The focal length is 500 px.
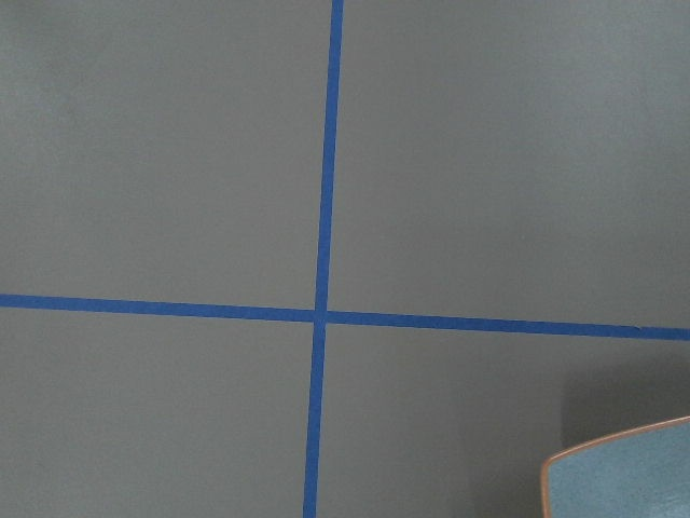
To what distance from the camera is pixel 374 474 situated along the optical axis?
1.295ft

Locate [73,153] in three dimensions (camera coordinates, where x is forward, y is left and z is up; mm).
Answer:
(410, 223, 88)

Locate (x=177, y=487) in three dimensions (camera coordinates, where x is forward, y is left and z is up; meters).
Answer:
(0.384, 0.129, -0.174)

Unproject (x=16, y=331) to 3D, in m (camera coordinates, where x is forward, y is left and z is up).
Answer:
(0.390, 0.257, -0.055)

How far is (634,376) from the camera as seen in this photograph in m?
0.417

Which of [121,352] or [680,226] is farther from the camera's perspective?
[680,226]

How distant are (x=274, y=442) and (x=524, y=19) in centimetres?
42.5

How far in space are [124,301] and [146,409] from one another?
86 mm

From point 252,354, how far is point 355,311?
0.089 meters

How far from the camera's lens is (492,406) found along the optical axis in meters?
0.407

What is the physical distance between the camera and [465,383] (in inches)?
16.06

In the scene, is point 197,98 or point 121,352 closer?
point 121,352

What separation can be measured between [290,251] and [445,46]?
228 millimetres

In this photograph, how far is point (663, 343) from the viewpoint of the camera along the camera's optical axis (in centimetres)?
42.2

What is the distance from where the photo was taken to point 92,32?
424mm

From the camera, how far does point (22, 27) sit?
1.379ft

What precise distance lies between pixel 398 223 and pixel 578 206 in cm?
15.8

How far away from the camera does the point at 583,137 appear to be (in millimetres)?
441

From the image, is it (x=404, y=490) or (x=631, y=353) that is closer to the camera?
(x=404, y=490)

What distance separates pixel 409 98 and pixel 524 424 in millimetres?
290

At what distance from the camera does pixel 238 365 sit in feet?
1.307
